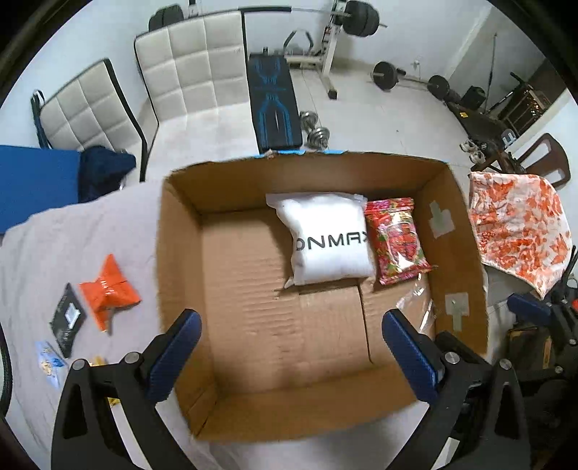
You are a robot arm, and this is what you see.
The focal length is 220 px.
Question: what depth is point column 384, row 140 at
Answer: 1305 mm

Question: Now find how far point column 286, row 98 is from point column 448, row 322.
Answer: 1345 mm

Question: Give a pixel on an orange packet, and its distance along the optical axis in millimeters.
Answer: column 108, row 293, 215 mm

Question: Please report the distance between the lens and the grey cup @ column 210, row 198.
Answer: I don't see the grey cup anywhere in the frame.

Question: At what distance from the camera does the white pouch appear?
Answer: 230 mm

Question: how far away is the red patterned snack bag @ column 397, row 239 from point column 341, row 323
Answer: 129 mm

